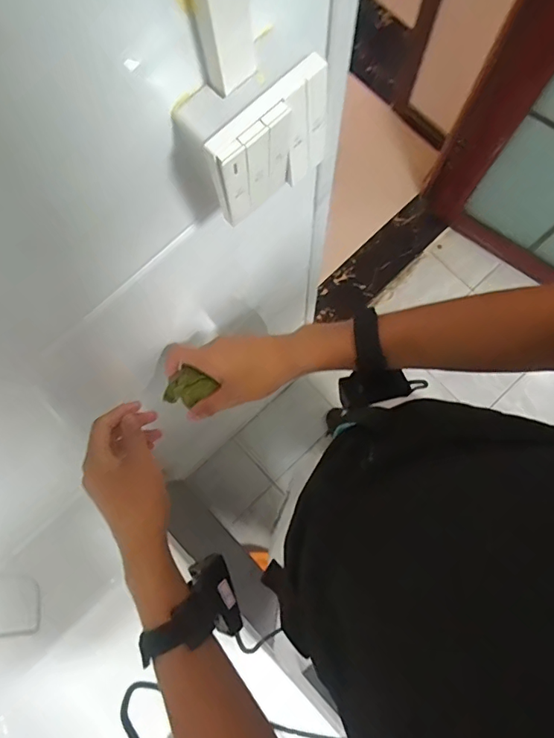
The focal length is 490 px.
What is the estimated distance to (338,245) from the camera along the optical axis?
167.0 cm

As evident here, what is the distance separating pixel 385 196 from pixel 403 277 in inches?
11.80

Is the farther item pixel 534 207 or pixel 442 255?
pixel 442 255

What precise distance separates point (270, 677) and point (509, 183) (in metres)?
1.370

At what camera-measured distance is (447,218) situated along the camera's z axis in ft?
5.656

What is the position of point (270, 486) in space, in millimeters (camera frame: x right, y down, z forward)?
(-20, 379, 1582)

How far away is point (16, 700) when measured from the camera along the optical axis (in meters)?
0.743

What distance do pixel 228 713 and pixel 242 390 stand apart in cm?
27.7

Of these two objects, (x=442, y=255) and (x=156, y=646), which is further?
(x=442, y=255)

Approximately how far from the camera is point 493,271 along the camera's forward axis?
1717 mm

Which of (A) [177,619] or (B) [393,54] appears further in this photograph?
(B) [393,54]

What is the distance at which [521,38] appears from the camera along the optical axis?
115.3 centimetres

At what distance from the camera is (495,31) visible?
1274mm

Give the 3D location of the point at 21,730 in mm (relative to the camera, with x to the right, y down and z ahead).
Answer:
(-380, 539, 727)

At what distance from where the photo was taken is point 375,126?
1740mm

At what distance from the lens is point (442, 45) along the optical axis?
1.417 metres

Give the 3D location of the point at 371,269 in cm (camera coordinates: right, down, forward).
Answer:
(32.6, -34.4, 169.5)

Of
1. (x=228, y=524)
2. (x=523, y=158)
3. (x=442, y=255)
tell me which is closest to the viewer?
(x=523, y=158)

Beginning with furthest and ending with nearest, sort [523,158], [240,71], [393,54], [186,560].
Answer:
[393,54]
[523,158]
[186,560]
[240,71]

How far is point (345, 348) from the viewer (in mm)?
458

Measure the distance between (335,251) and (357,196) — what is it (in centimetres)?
22.1

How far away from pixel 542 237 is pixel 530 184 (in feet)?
0.712

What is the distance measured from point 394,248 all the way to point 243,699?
154.0cm
